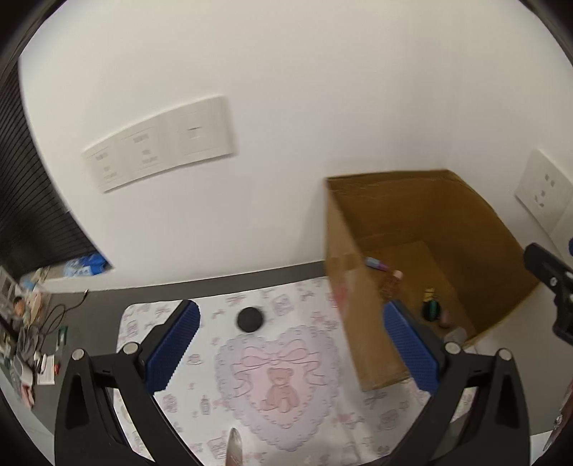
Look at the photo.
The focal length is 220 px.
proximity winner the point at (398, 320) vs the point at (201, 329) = The point at (398, 320).
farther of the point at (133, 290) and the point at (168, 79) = The point at (133, 290).
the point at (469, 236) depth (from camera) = 31.5 cm.
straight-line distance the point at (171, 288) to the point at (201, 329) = 14.6 cm.
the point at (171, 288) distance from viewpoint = 46.5 cm.
